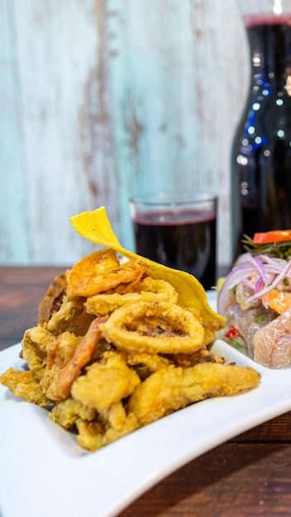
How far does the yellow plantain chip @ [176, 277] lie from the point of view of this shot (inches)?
21.5 in
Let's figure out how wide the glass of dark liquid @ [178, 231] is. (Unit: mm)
82 mm
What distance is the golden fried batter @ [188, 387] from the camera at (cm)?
48.4 cm
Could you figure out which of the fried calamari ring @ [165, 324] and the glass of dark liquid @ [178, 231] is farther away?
The glass of dark liquid
